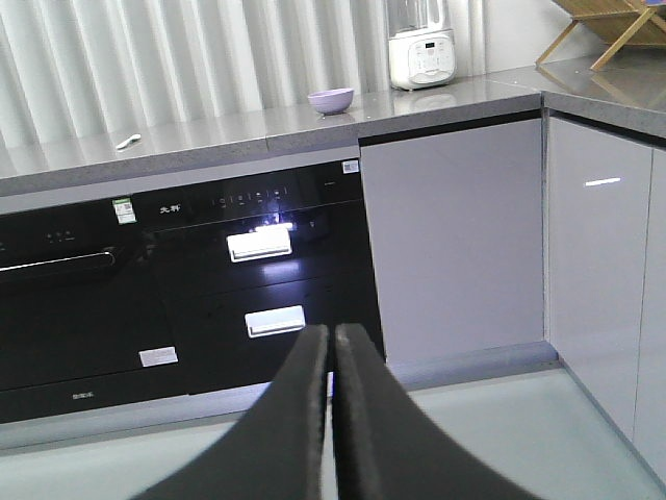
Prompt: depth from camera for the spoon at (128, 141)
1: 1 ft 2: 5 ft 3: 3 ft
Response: 2

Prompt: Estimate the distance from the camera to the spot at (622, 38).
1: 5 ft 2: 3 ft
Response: 1

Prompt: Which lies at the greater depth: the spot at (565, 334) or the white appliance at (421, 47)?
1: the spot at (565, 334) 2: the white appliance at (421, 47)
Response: 2

